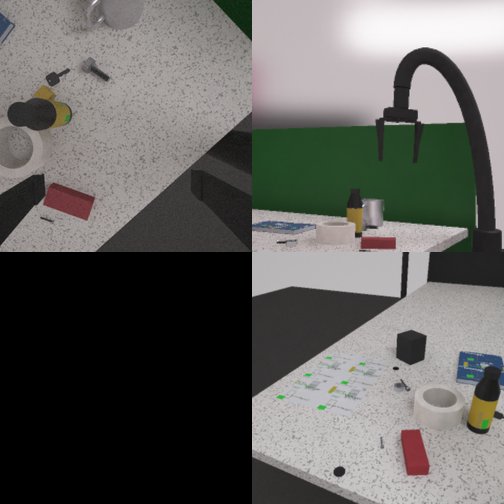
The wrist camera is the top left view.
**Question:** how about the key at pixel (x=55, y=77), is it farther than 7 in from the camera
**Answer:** yes

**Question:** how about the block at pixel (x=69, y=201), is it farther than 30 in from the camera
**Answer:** no

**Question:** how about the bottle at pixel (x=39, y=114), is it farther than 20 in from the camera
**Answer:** no

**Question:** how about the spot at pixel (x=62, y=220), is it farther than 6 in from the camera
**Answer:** yes

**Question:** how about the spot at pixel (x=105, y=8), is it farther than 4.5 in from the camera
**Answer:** yes

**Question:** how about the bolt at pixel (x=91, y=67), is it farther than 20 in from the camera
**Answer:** no

